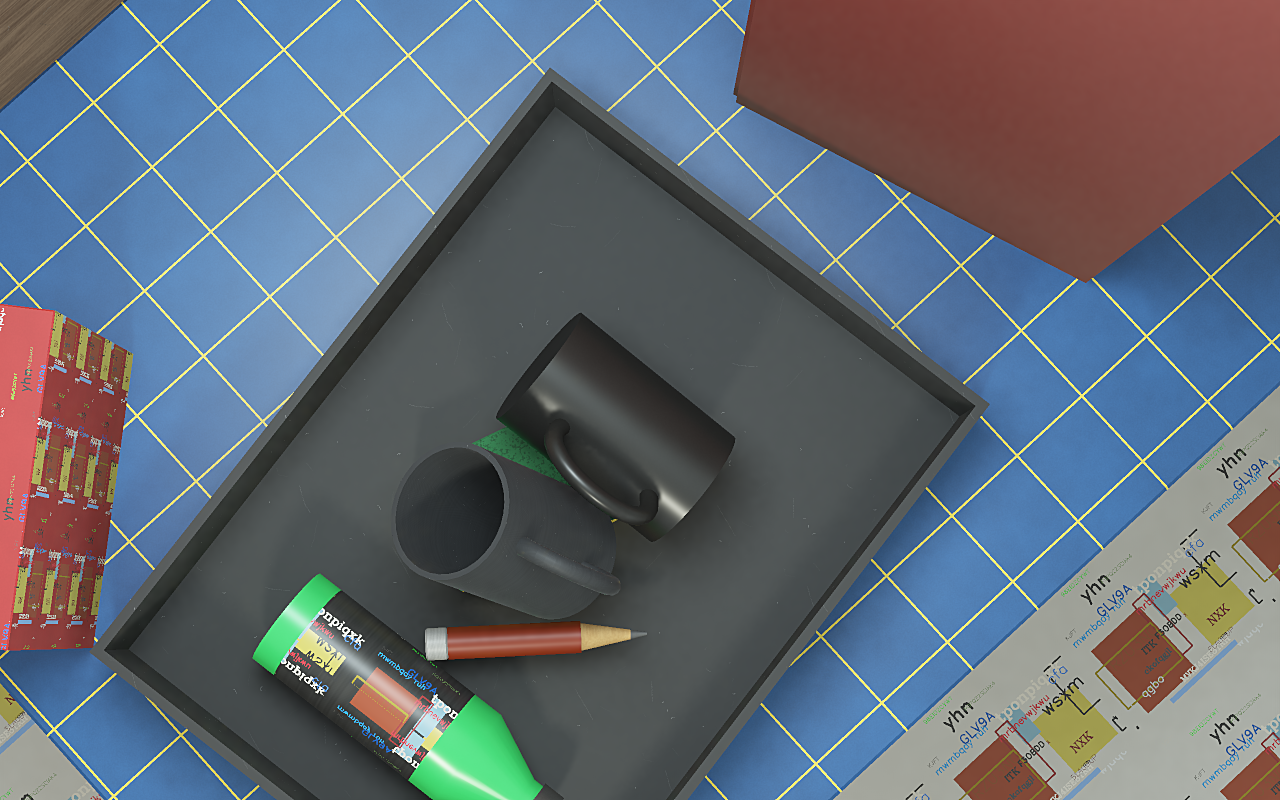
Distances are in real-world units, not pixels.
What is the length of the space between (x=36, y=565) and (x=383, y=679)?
20.7 cm

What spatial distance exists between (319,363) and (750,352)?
24.6 centimetres

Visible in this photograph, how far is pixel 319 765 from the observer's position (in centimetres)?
151.6

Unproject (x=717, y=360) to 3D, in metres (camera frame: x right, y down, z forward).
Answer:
(0.044, -0.022, 1.536)

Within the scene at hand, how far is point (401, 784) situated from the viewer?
151.6 cm

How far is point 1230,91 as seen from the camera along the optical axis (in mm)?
1060

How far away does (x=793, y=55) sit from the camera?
4.497ft

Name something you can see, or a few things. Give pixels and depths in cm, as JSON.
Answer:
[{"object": "marker", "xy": [520, 639], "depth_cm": 147.9}]

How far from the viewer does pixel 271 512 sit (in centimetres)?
152.8

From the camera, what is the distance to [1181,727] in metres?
2.283

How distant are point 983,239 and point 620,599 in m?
0.290

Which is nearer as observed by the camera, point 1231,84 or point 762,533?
point 1231,84

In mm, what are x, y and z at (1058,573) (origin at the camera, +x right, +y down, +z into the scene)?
(235, 98, 1530)

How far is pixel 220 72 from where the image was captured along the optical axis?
1.552m

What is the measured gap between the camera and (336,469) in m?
1.530

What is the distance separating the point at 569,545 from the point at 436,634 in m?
0.111

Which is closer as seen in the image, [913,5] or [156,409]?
[913,5]

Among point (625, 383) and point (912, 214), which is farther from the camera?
point (912, 214)
